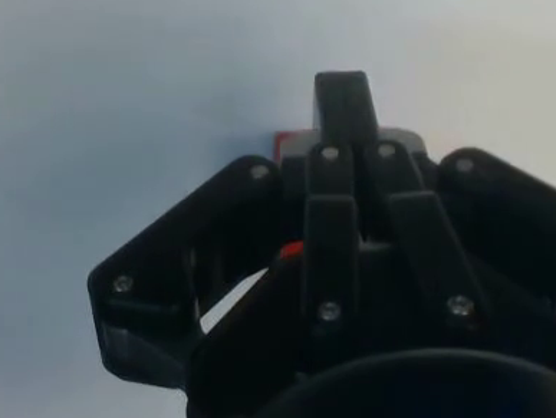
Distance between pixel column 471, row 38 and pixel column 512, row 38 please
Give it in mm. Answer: 14 mm.
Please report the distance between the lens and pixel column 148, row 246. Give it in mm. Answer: 172 mm.
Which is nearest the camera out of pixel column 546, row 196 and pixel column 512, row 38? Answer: Pixel column 546, row 196.
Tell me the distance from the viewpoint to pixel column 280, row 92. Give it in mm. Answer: 333 mm.
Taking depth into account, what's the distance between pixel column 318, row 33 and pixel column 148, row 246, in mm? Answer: 170 mm.
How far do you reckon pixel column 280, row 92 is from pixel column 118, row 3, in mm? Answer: 68 mm.
